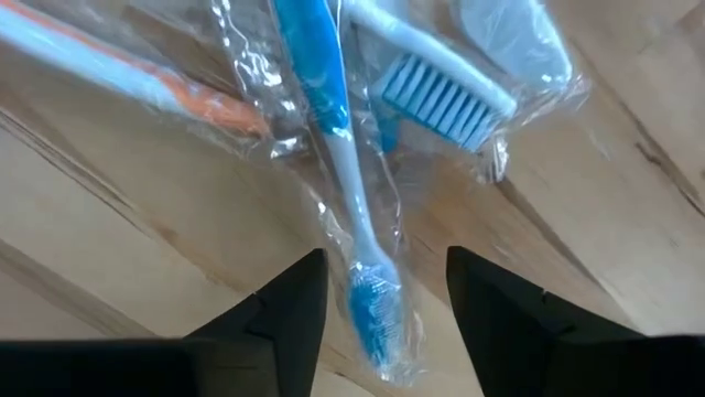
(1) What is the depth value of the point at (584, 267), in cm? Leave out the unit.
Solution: 12
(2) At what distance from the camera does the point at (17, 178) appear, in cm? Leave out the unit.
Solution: 11
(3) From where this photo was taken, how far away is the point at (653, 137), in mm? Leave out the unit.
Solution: 99
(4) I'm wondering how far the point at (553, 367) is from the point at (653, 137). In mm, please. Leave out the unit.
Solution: 79
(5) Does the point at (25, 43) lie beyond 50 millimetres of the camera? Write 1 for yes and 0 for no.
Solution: 1
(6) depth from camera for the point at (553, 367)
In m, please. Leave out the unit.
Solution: 0.06
